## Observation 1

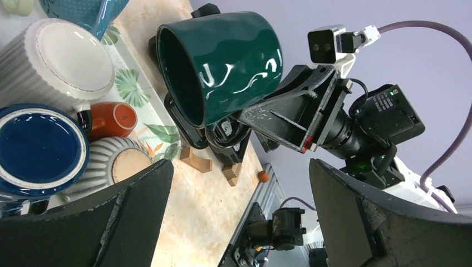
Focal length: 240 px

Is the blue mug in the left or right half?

Left.

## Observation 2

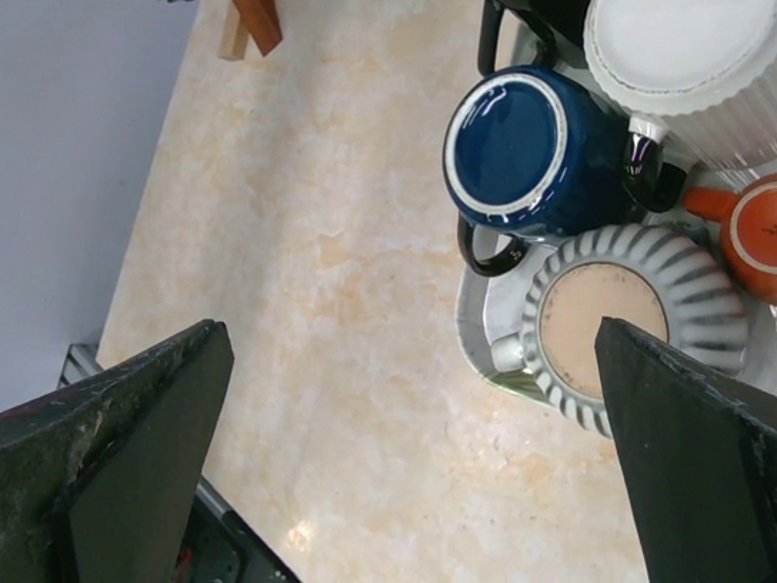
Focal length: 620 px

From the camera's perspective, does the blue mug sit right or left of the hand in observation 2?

Right.

